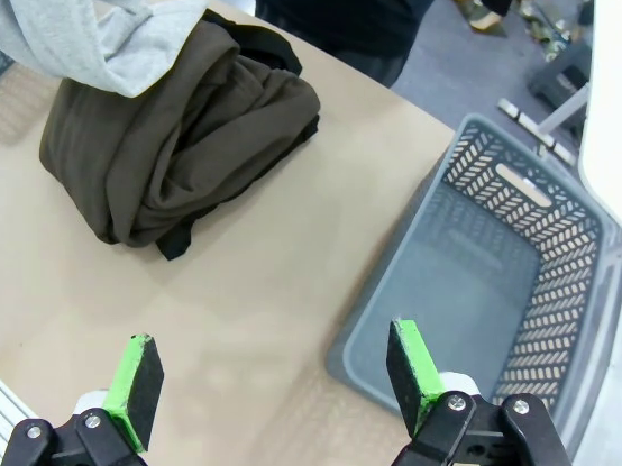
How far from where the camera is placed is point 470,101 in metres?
1.782

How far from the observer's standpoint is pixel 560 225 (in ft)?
1.470

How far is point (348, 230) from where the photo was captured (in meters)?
0.471

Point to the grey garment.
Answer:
(79, 20)

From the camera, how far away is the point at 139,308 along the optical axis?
39.8 centimetres

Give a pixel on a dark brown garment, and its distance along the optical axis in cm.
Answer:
(174, 145), 31.7 cm

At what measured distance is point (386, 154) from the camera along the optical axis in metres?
0.516

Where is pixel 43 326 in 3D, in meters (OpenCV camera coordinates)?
(-0.289, 0.101, 0.369)

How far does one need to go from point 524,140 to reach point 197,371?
6.220ft

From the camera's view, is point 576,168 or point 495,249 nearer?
point 495,249

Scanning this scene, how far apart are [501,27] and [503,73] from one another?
1.399ft

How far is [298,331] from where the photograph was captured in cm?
42.2

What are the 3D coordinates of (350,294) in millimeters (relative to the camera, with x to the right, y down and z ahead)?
(44, 68, 446)

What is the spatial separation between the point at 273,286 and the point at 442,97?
1621 millimetres

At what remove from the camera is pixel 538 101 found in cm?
189.7

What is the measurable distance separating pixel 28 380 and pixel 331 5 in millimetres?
696

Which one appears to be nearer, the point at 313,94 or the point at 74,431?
the point at 74,431

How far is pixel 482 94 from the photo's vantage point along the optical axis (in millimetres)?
1817

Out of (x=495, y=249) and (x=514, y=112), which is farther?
(x=514, y=112)
